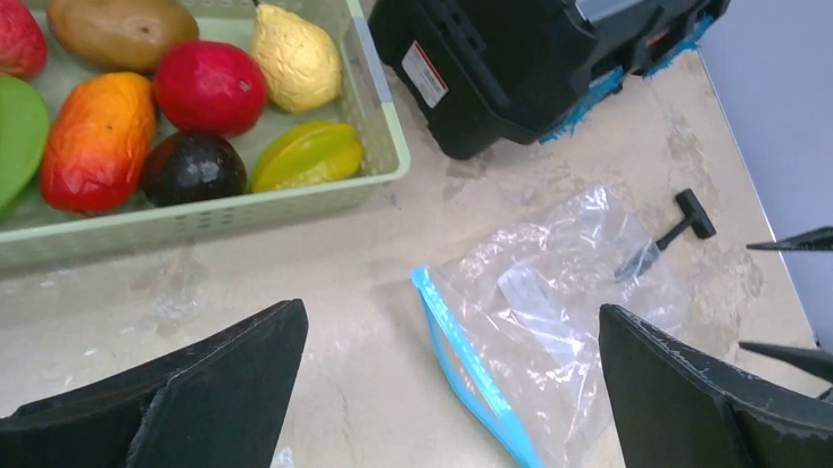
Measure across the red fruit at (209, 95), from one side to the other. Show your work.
Actual span ≈ 6.3 cm
Edges: (204, 130), (218, 42)
Span in the image = √((218 − 204)² + (130 − 42)²) = 89 px
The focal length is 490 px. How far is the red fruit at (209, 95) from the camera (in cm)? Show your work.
Depth = focal length × actual span ÷ span in the image = 490 × 6.3 ÷ 89 = 34.7 cm
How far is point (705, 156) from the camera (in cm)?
75.3
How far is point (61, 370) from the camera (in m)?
0.309
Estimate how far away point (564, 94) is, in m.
0.396
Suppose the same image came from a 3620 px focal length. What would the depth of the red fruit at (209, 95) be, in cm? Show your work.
Depth = focal length × actual span ÷ span in the image = 3620 × 6.3 ÷ 89 = 256.2 cm
